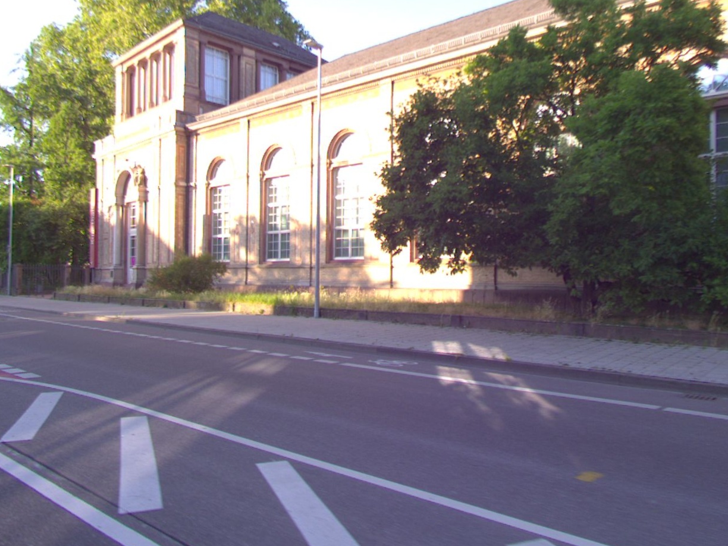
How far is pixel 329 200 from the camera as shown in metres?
27.5

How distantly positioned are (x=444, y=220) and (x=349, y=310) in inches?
187

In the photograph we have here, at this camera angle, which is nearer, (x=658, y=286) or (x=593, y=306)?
(x=658, y=286)

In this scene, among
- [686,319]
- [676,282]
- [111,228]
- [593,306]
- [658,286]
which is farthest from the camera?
[111,228]

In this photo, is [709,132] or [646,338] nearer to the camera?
[709,132]

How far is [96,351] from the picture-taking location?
488 inches

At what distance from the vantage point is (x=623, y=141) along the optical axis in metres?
10.7

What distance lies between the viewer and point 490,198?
1464cm

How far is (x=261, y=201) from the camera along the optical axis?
30779mm

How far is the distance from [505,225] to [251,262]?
749 inches

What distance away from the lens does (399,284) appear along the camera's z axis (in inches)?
959

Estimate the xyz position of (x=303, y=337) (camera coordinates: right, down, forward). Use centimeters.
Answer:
(-146, 151, 1450)

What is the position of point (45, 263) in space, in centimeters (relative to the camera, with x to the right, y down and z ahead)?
(-2217, -66, 4229)

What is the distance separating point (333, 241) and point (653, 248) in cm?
1704

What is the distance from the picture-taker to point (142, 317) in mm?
21627

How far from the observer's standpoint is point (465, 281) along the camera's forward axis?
73.1 feet

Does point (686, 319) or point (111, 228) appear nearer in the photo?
point (686, 319)

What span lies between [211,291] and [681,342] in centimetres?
2105

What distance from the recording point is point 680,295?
41.0 feet

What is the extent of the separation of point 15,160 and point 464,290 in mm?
39978

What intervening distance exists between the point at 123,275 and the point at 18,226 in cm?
1025

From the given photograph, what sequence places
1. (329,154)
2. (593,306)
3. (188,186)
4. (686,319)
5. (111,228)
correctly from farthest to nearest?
(111,228)
(188,186)
(329,154)
(593,306)
(686,319)

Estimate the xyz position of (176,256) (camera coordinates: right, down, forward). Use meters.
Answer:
(-8.78, -0.75, 28.24)
